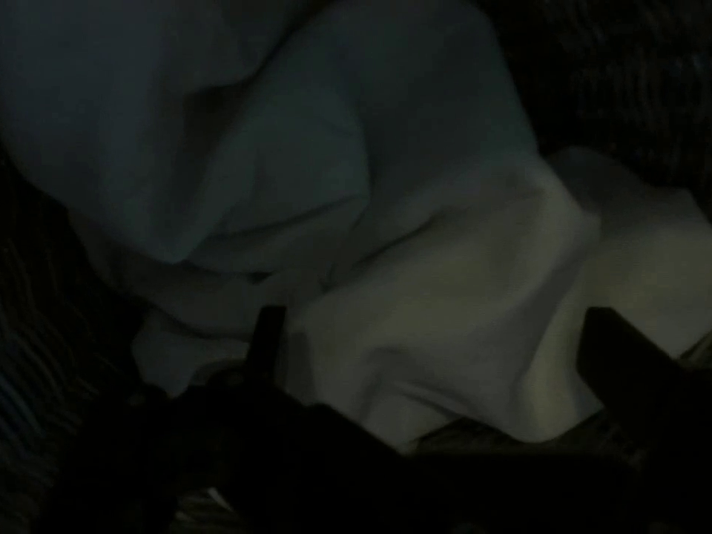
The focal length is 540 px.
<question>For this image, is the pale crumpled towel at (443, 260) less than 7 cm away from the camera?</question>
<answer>No</answer>
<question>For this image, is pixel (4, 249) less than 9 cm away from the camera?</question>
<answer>No</answer>
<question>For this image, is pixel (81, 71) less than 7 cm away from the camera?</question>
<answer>No</answer>
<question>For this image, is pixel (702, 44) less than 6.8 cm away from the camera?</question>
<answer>No</answer>
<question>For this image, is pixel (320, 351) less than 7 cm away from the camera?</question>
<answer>No</answer>
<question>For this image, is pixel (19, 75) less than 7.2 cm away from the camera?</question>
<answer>No</answer>
